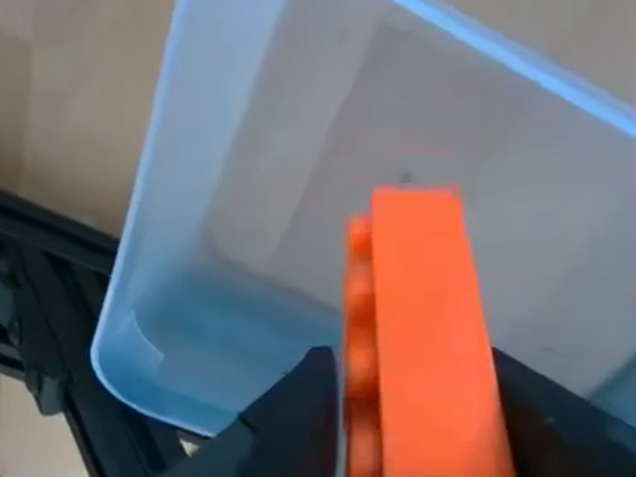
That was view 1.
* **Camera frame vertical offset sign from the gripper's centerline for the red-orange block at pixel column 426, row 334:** up
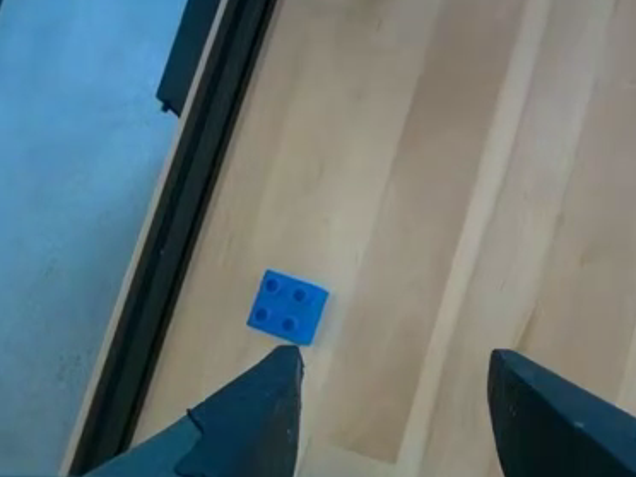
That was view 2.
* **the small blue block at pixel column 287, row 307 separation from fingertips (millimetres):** 188
